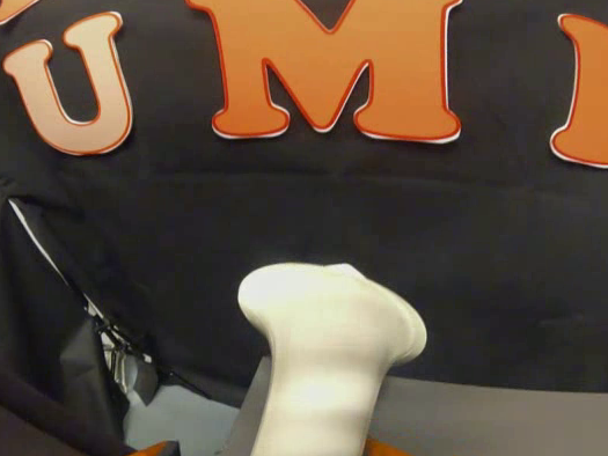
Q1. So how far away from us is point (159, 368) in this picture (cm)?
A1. about 116.7cm

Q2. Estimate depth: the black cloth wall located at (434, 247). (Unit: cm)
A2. about 68.1cm

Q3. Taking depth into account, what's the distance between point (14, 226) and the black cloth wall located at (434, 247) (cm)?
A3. about 106.0cm

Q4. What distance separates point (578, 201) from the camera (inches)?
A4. about 22.9in

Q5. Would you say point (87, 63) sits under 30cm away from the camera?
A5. nope

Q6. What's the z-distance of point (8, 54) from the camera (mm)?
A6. about 591mm

